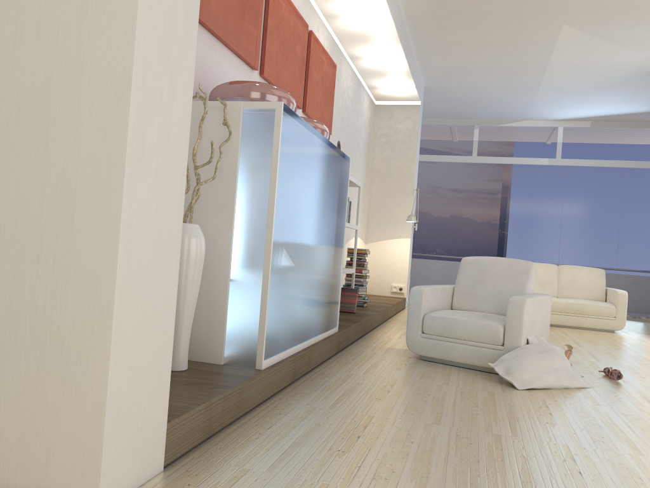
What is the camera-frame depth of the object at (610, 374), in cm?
430.6
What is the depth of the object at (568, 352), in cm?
480.5
